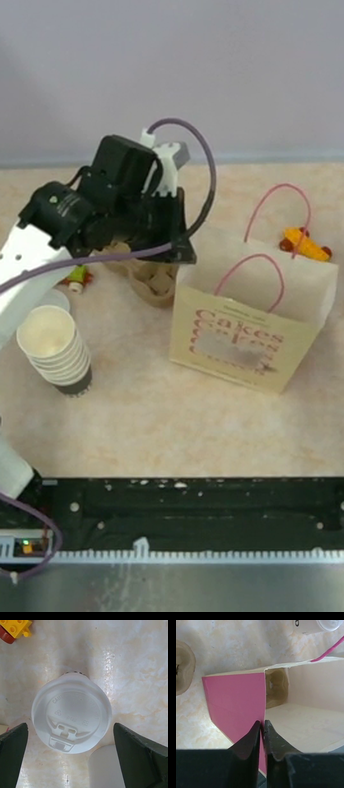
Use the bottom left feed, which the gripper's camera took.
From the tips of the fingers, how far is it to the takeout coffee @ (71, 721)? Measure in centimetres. Around 1.3 centimetres, I'd say.
